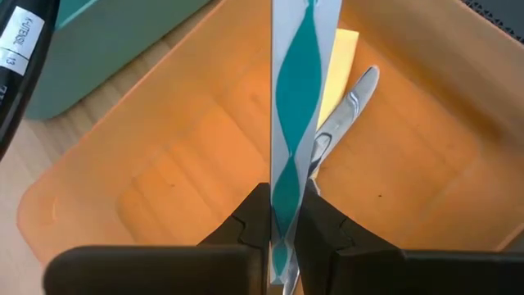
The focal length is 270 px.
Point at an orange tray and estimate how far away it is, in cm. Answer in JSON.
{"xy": [421, 175], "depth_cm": 18.3}
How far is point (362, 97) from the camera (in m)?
0.187
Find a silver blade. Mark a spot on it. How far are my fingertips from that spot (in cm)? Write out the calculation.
Where the fingertips would meet: at (285, 194), depth ≈ 10.9 cm
Silver blade: at (342, 117), depth ≈ 18.7 cm
Forward = object depth - fingertip depth = 18.7 - 10.9 = 7.8 cm
Right of the fingertips ≈ 4.8 cm
Down from the fingertips ≈ -4.1 cm
Total distance = sqrt(forward^2 + right^2 + down^2) = sqrt(7.8^2 + 4.8^2 + (-4.1)^2) = 10.0 cm
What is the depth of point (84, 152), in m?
0.158
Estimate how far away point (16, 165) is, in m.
0.230
